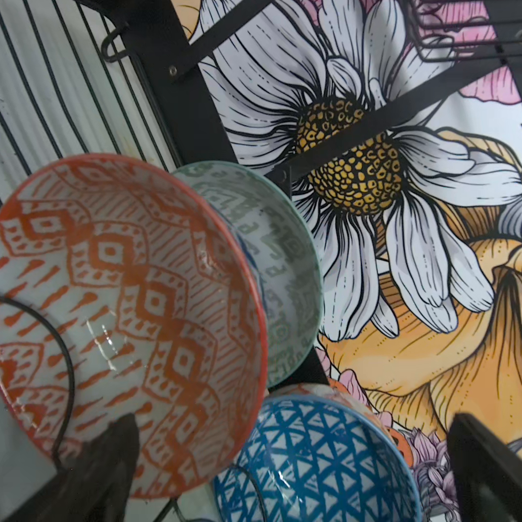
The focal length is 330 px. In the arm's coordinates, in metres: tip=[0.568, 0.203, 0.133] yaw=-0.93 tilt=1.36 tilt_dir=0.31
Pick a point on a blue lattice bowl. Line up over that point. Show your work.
Blue lattice bowl: pixel (318, 463)
Going straight down, the gripper lands at: (77, 472)
Offset right in the image ~ 0.149 m
Offset up in the image ~ 0.019 m
Image right, in the arm's axes = (cos(yaw), sin(yaw)) = (cos(-0.93), sin(-0.93)) = (0.598, -0.802)
Image up, in the arm's axes = (-sin(yaw), cos(yaw)) = (0.802, 0.598)
Move = offset right * image right + offset up * image up = 0.149 * (0.598, -0.802) + 0.019 * (0.802, 0.598) = (0.104, -0.108) m
Goal = tip + move = (0.568, 0.203) + (0.104, -0.108) = (0.672, 0.095) m
Length of the move = sqrt(0.104**2 + (-0.108)**2) = 0.150 m
Lined up already (within 0.02 m)? 0.150 >= 0.02, so no
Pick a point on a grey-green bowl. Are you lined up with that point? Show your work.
Grey-green bowl: pixel (281, 268)
Going straight down, the gripper lands at: (77, 472)
Offset right in the image ~ 0.053 m
Offset up in the image ~ 0.105 m
Image right, in the arm's axes = (cos(yaw), sin(yaw)) = (cos(-0.93), sin(-0.93)) = (0.598, -0.802)
Image up, in the arm's axes = (-sin(yaw), cos(yaw)) = (0.802, 0.598)
Move = offset right * image right + offset up * image up = 0.053 * (0.598, -0.802) + 0.105 * (0.802, 0.598) = (0.116, 0.020) m
Goal = tip + move = (0.568, 0.203) + (0.116, 0.020) = (0.684, 0.223) m
Length of the move = sqrt(0.116**2 + 0.020**2) = 0.118 m
Lined up (within 0.02 m)? 0.118 >= 0.02, so no
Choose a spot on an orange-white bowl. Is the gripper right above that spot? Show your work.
Orange-white bowl: pixel (123, 325)
Going straight down, the gripper lands at: (77, 472)
Offset right in the image ~ -0.007 m (measured parallel to the ground, though from here the point appears right of the landing spot)
Offset up in the image ~ 0.055 m
Image right, in the arm's axes = (cos(yaw), sin(yaw)) = (cos(-0.93), sin(-0.93)) = (0.598, -0.802)
Image up, in the arm's axes = (-sin(yaw), cos(yaw)) = (0.802, 0.598)
Move = offset right * image right + offset up * image up = -0.007 * (0.598, -0.802) + 0.055 * (0.802, 0.598) = (0.040, 0.039) m
Goal = tip + move = (0.568, 0.203) + (0.040, 0.039) = (0.608, 0.242) m
Length of the move = sqrt(0.040**2 + 0.039**2) = 0.056 m
Lined up (within 0.02 m)? 0.056 >= 0.02, so no
